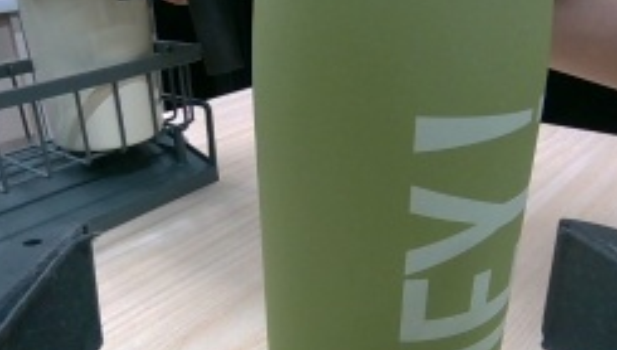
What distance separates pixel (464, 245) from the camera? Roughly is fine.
120 mm.
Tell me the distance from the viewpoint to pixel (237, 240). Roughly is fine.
335 mm.
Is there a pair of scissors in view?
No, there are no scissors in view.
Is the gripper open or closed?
The gripper is open, with its two fingers well apart.
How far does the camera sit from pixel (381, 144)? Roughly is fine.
110 mm.
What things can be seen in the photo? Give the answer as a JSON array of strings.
["green bottle with pale lettering", "dark wire rack", "cream-coloured container", "light wood-grain surface", "dark gripper fingers"]
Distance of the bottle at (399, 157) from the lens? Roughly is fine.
111 mm.
